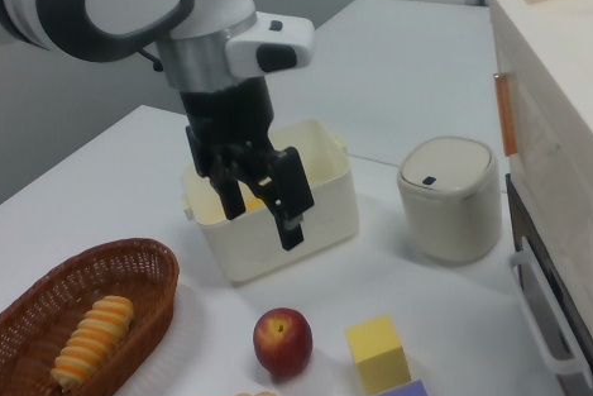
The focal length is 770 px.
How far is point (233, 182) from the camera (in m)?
0.76
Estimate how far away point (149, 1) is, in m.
0.54
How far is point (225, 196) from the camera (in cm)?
75.5
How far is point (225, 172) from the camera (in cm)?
73.1
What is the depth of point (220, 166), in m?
0.70
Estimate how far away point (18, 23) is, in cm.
56.6
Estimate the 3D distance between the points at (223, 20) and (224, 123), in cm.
9.0
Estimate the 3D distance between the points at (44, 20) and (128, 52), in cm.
6.3
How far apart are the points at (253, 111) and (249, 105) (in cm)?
0.7
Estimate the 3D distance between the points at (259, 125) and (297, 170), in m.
0.05
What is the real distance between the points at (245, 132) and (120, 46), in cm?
14.4
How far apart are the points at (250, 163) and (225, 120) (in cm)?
5.0
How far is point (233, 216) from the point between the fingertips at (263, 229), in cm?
4.4
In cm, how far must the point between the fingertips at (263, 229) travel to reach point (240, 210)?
4.4
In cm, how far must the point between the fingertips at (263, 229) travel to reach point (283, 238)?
5.3
